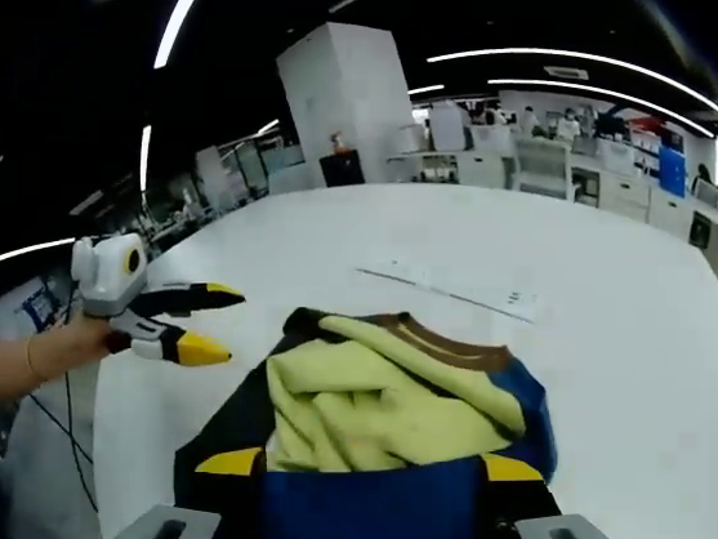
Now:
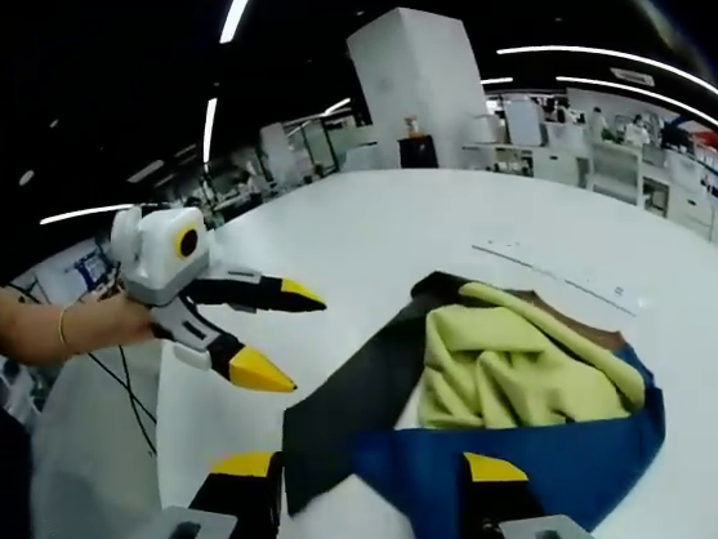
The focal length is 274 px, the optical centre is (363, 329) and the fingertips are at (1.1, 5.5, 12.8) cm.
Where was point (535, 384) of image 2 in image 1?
[368, 426]
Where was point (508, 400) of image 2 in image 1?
[339, 444]
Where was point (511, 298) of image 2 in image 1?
[366, 328]
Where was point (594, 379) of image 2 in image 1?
[449, 413]
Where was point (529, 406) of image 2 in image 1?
[355, 451]
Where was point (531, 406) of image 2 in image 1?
[358, 451]
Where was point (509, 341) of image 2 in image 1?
[346, 380]
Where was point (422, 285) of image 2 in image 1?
[290, 321]
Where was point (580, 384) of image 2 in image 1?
[429, 421]
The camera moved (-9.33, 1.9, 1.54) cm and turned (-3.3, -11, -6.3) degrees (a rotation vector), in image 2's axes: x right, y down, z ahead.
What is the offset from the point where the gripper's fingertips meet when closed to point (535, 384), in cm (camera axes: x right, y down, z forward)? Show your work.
In image 1: (368, 426)
Lens distortion: too large to triangulate
Depth ≈ 15.9 cm
Right of the camera ≈ 11.8 cm
Down from the camera ≈ 3.8 cm
Offset = (right, down, depth) - fingertips = (11.8, 3.8, 15.9) - (1.1, 5.5, 12.8) = (10.7, -1.7, 3.1) cm
Between the fingers? no
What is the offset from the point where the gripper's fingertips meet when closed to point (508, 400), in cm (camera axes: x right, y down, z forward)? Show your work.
In image 1: (339, 444)
Lens distortion: too large to triangulate
Depth ≈ 17.6 cm
Right of the camera ≈ 10.6 cm
Down from the camera ≈ 5.2 cm
Offset = (right, down, depth) - fingertips = (10.6, 5.2, 17.6) - (1.1, 5.5, 12.8) = (9.5, -0.3, 4.8) cm
Between the fingers? no
